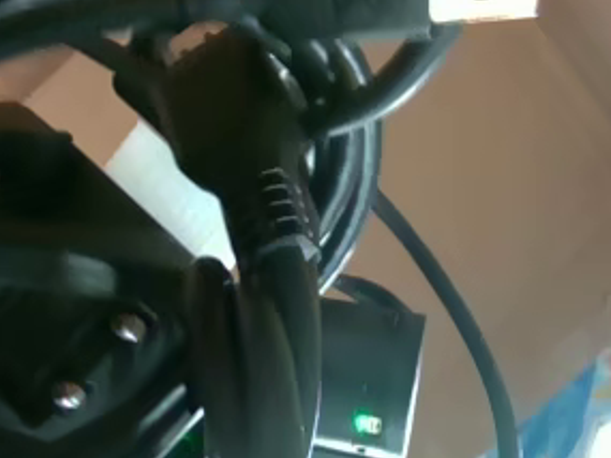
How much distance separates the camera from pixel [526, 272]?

97.6 centimetres.

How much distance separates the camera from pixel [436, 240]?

96.3 centimetres.

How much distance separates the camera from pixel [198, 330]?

10.1 centimetres.

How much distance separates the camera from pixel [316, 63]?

15.6 centimetres.

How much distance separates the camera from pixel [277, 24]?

14.6 centimetres.

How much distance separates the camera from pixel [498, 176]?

96.4 centimetres.

